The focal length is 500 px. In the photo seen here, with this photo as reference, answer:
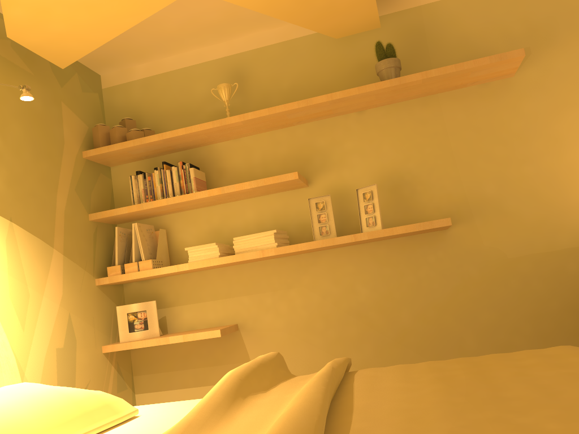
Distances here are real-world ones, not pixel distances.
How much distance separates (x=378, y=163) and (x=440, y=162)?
354 mm

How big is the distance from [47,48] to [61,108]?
472 millimetres

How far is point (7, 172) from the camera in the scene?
2.49 metres

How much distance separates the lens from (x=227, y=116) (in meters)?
3.26

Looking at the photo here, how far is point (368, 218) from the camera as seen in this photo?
9.14 ft

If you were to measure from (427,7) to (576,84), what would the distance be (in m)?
0.96

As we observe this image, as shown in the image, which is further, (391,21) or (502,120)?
(391,21)

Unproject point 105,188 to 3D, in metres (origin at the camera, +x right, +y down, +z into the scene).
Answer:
(-1.21, -0.19, 3.31)

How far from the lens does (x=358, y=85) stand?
3077 mm

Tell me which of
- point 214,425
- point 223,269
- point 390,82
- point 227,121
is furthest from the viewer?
point 223,269

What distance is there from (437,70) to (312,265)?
1.31 m

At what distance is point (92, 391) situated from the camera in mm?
1704

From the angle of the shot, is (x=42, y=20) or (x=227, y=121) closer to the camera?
(x=42, y=20)

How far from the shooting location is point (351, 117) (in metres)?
3.07

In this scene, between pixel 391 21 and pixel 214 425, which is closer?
pixel 214 425

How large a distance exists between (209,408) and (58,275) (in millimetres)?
1722

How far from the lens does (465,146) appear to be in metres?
2.90

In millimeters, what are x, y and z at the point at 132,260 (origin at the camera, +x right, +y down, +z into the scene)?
(-977, 269, 3121)

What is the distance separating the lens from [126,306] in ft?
9.93

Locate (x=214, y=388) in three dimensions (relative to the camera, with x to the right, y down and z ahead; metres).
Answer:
(-0.22, 0.51, 1.49)

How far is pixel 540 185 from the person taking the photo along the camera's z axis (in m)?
2.78

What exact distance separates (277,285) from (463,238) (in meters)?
1.13

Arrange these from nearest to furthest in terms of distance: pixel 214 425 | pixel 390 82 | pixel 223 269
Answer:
pixel 214 425
pixel 390 82
pixel 223 269
